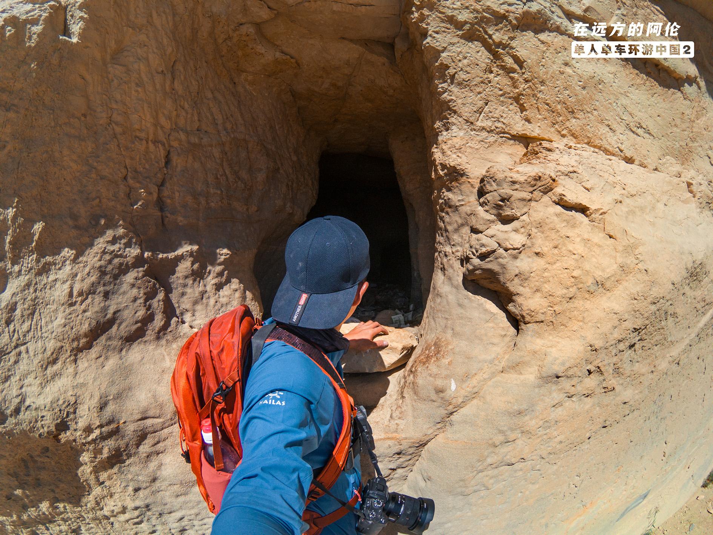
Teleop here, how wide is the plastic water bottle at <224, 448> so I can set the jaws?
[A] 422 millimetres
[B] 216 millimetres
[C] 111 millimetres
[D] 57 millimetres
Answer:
D
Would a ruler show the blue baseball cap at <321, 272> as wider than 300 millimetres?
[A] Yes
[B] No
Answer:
B
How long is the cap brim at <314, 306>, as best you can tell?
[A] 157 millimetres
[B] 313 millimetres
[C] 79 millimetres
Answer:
A
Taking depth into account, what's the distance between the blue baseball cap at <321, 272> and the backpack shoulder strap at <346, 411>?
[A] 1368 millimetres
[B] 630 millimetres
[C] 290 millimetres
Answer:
C
